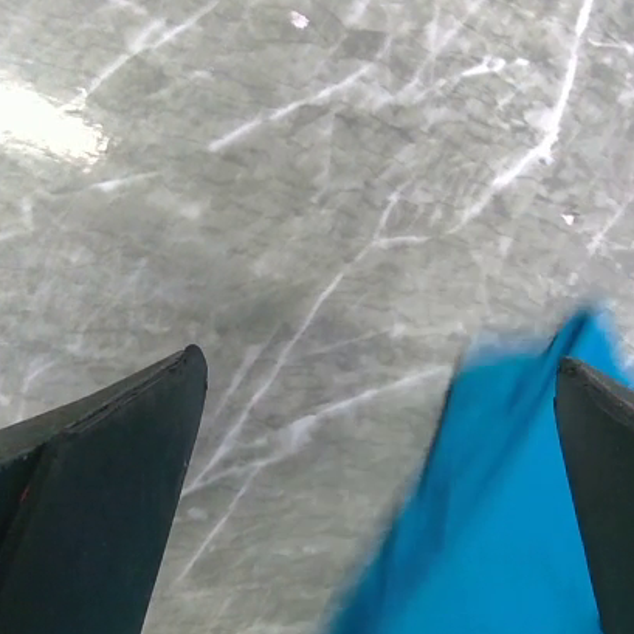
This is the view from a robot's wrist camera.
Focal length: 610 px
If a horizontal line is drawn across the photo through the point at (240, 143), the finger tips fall below it.
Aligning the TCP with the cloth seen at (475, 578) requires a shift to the right.
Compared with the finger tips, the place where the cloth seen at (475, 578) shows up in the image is lower.
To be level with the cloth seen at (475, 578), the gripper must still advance 12 mm.
